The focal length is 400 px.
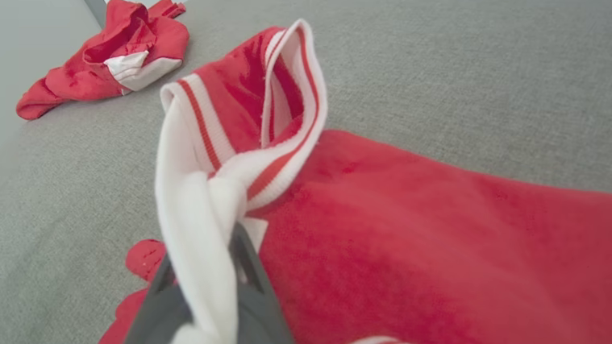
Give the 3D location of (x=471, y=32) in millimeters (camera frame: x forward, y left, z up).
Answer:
(248, -88, 75)

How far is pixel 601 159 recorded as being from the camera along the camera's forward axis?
0.163 meters

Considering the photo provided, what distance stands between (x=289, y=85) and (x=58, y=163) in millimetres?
241

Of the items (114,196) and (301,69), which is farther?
(114,196)

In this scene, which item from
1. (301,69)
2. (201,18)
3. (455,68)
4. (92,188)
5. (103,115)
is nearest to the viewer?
(301,69)

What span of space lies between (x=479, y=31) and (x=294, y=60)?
0.435 ft

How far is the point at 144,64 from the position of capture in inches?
12.45

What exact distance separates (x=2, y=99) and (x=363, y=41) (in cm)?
90.9

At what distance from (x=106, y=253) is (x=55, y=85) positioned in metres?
0.244

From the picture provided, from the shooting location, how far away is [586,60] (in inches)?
8.12

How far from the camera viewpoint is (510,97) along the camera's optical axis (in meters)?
0.199

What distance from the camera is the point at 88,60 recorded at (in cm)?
34.2

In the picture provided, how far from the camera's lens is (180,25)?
37.5 centimetres

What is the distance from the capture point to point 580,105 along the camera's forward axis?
0.609 feet

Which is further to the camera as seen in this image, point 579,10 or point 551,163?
point 579,10

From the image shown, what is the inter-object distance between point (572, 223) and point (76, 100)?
0.380 meters

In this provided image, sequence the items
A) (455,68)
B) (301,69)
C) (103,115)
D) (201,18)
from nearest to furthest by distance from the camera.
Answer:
(301,69) < (455,68) < (103,115) < (201,18)

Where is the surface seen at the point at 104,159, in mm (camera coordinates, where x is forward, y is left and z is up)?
(276, 147, 11)

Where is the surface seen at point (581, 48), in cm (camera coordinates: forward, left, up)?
(21.4, -12.5, 5.5)

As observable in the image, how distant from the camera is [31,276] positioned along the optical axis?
22.1 cm

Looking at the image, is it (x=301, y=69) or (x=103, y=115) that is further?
(x=103, y=115)

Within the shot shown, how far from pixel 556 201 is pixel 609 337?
5.0 centimetres

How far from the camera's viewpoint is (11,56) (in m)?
0.819
